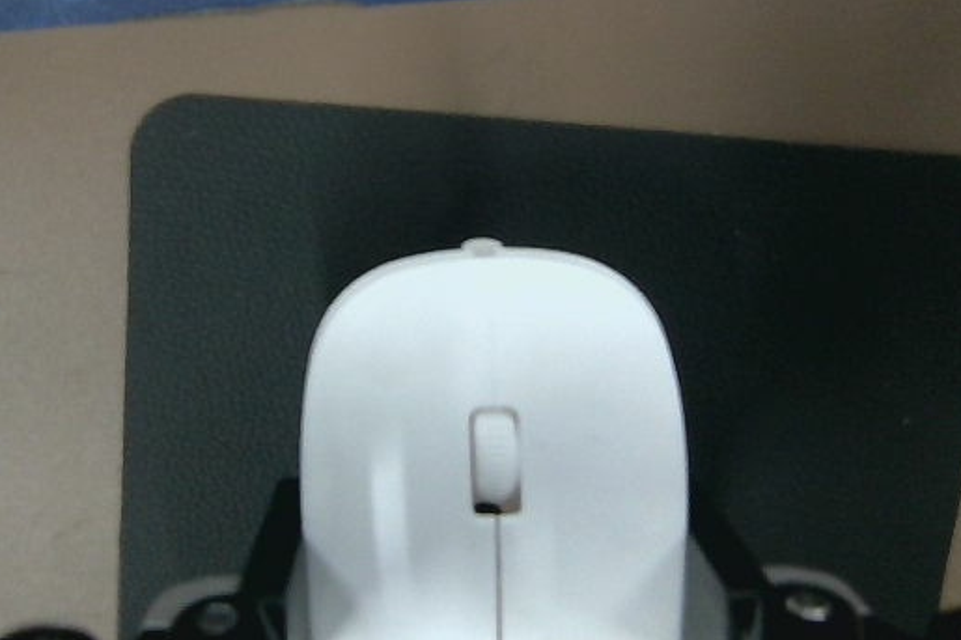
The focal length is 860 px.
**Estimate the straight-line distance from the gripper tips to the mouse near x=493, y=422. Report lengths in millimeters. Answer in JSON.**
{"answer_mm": 41}

